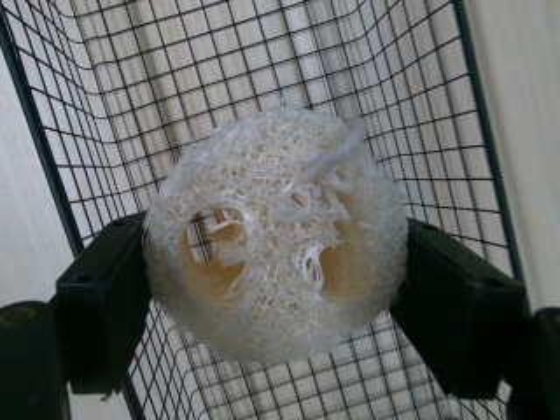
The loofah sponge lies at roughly 81 mm from the camera.
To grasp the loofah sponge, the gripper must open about 58 mm.
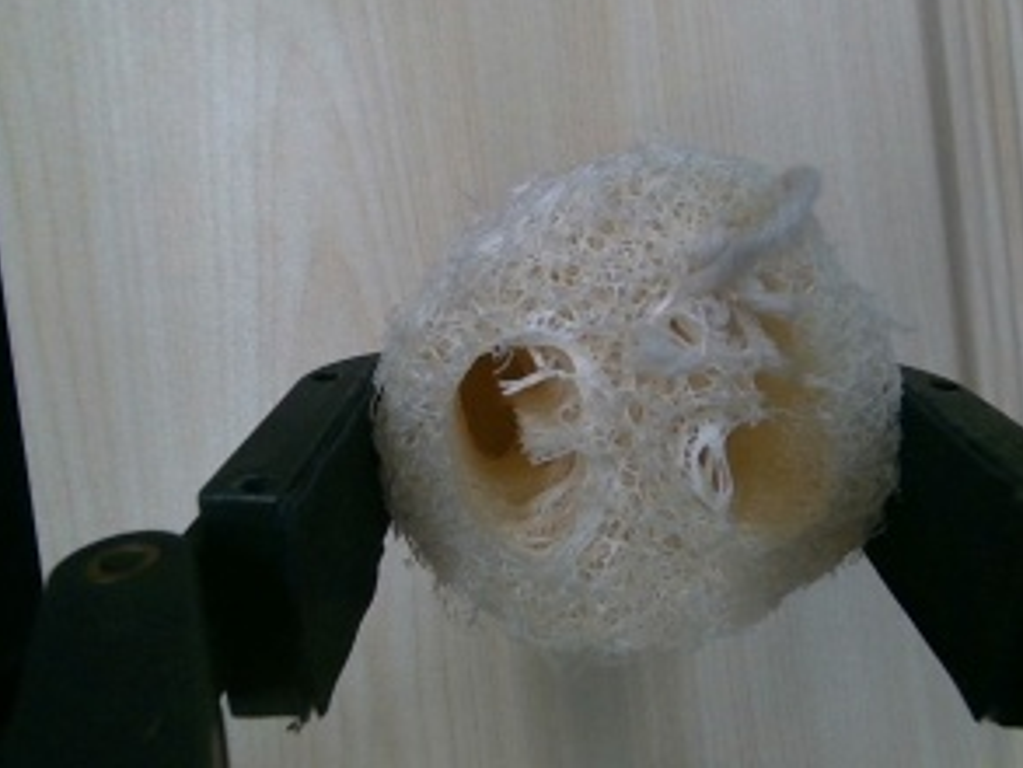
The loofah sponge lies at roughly 80 mm from the camera.
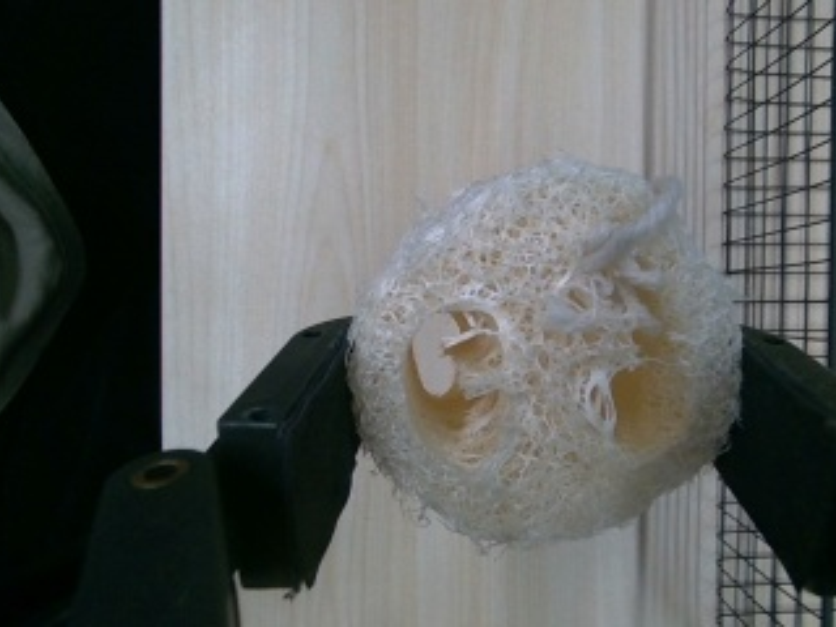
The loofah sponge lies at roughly 80 mm from the camera.
